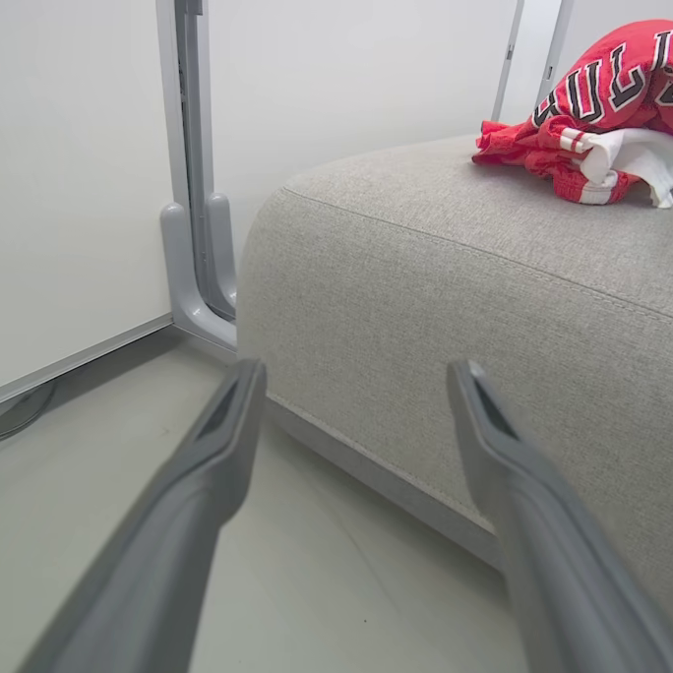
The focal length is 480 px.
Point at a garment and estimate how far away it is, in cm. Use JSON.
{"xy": [620, 129], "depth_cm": 35.9}
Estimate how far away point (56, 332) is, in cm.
59.2
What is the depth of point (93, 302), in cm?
62.1
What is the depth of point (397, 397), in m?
0.411
